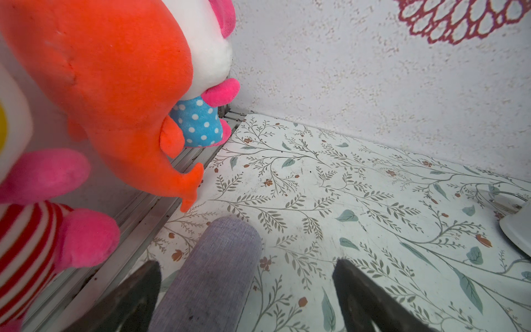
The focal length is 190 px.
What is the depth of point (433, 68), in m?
0.334
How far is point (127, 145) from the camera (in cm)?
15.2
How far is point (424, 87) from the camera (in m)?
0.354
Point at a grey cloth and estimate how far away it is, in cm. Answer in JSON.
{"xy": [202, 305], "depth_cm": 14.2}
